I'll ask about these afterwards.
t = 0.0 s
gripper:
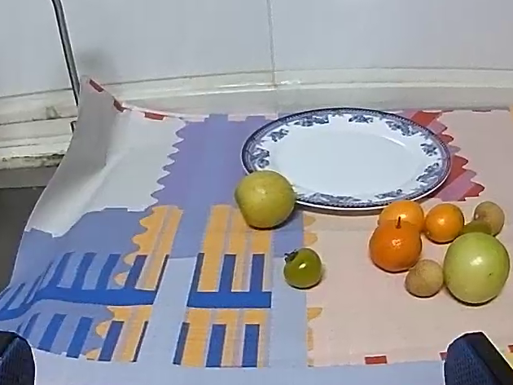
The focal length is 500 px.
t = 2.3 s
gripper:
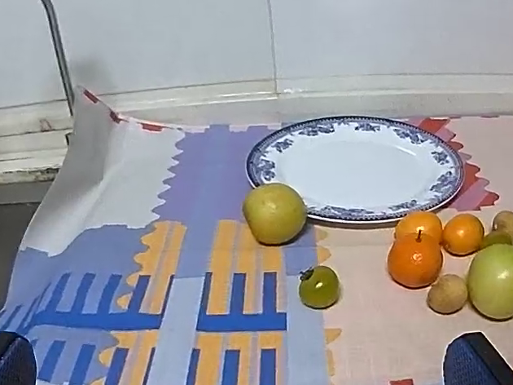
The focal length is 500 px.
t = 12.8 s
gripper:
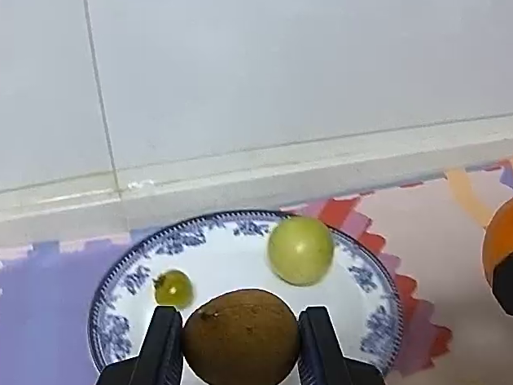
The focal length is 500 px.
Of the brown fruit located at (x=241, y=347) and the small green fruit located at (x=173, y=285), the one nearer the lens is the brown fruit.
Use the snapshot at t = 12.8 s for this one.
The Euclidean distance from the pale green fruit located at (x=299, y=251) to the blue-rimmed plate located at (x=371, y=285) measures 0.060 m.
